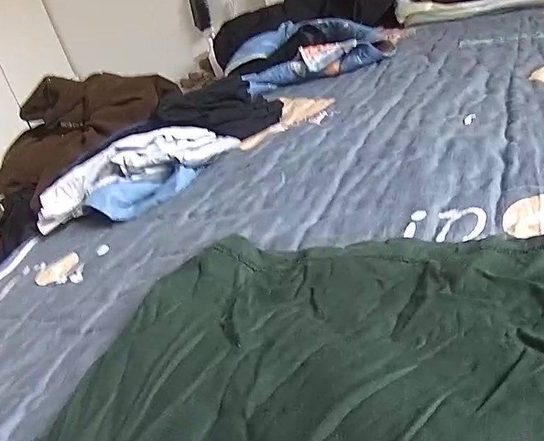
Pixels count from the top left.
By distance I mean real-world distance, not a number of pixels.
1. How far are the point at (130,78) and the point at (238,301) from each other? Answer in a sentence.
The direct distance between the point at (130,78) and the point at (238,301) works out to 101 cm.
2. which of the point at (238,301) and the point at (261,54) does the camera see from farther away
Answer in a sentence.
Between the point at (261,54) and the point at (238,301), the one that lies farther from the camera is the point at (261,54).
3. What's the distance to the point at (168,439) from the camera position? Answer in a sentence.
From where the picture was taken, the point at (168,439) is about 28 cm away.
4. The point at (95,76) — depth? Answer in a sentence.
Seen from the camera, the point at (95,76) lies at a depth of 131 cm.
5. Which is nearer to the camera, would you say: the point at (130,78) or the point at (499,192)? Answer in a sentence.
Between the point at (130,78) and the point at (499,192), the lens is nearest to the point at (499,192).
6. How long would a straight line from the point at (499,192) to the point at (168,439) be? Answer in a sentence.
The straight-line distance between the point at (499,192) and the point at (168,439) is 33 cm.
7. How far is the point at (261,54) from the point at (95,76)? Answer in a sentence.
Measured in 3D, the distance from the point at (261,54) to the point at (95,76) is 44 cm.
